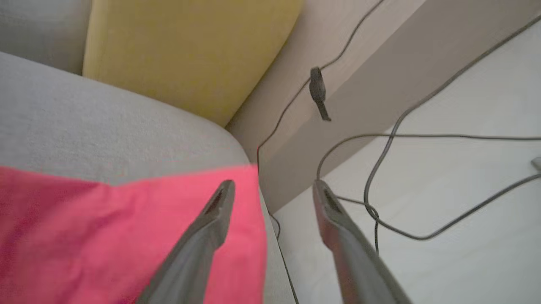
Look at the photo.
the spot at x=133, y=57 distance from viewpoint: 0.348 m
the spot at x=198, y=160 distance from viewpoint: 0.338 m
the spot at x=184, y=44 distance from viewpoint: 0.356 m
